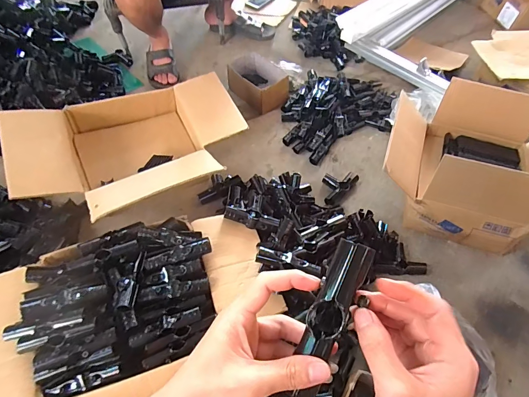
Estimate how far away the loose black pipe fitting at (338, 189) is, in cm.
101.0
